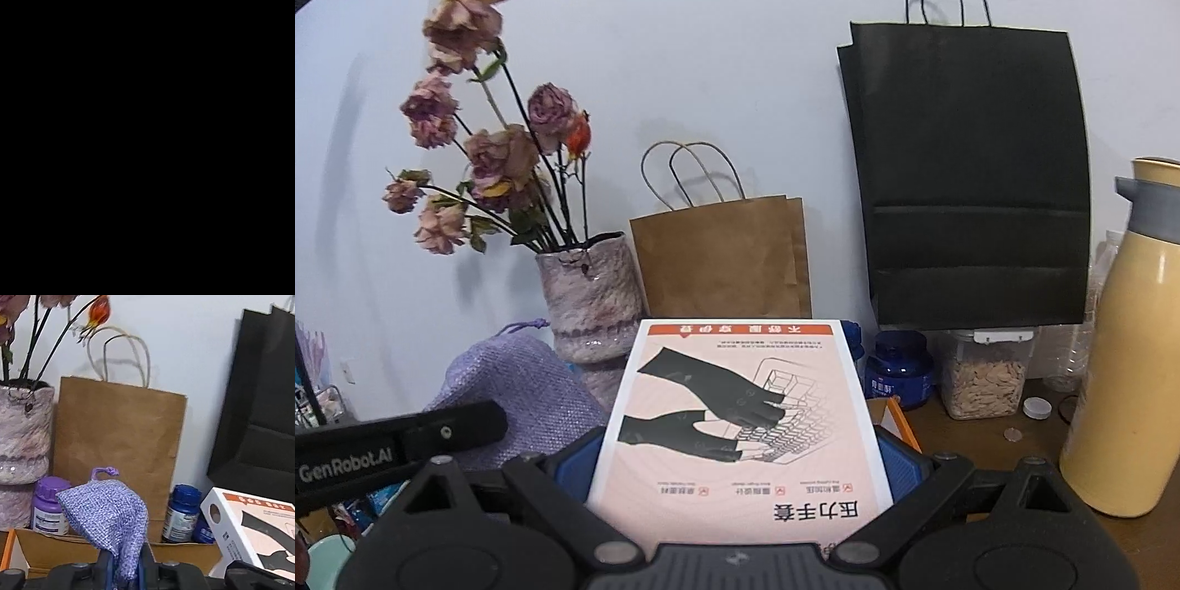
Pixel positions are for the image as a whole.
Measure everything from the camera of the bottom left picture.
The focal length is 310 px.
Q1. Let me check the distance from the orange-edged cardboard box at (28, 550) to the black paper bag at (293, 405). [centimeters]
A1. About 45.9 cm

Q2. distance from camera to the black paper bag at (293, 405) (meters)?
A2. About 0.467 m

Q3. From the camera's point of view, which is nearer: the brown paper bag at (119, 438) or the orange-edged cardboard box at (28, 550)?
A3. The orange-edged cardboard box

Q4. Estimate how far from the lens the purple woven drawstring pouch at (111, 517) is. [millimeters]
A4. About 147 mm

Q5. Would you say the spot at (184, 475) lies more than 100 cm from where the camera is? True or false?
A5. False

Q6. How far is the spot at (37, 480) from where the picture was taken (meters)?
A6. About 0.455 m

